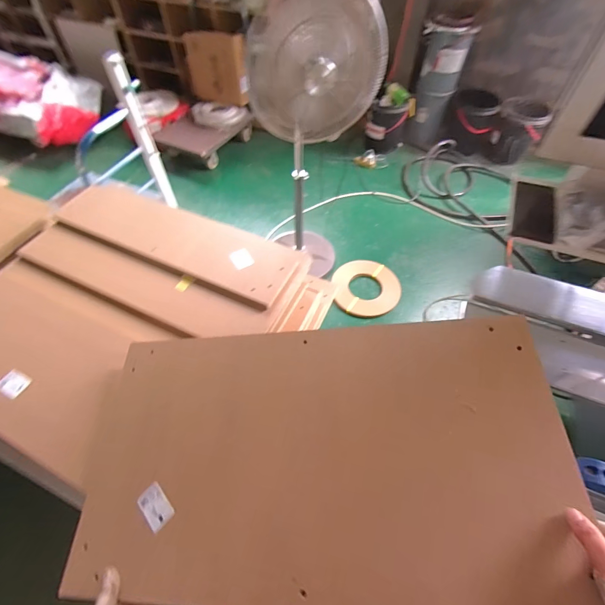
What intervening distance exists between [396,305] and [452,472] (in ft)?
4.65

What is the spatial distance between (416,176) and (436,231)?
555 millimetres

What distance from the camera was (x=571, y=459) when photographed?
442 mm

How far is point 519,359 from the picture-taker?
516mm

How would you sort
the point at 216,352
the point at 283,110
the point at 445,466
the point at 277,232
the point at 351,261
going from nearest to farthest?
the point at 445,466 < the point at 216,352 < the point at 283,110 < the point at 351,261 < the point at 277,232

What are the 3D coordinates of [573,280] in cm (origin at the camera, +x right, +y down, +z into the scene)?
(147.6, -12.2, 178.5)

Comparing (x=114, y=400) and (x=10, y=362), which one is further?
(x=10, y=362)

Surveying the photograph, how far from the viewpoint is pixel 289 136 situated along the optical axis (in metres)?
1.41

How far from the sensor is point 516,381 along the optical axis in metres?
0.51

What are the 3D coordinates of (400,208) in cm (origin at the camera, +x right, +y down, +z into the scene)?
(66.9, -64.1, 222.7)

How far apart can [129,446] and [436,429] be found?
1.725 feet

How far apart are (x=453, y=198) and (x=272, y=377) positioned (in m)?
2.18

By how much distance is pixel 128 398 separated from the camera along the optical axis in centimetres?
62.6

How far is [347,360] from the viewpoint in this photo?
0.57 metres

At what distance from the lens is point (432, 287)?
74.13 inches

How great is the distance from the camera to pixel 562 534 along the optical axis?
0.41 meters

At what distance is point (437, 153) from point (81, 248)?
2.36 meters

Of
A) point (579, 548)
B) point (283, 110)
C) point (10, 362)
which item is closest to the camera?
point (579, 548)

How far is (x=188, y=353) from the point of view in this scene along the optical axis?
64.6 centimetres

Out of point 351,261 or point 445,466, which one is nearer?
point 445,466

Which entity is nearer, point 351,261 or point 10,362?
point 10,362

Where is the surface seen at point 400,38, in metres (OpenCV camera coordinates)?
(0.673, -1.807, 2.238)

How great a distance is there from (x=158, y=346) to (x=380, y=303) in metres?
1.39
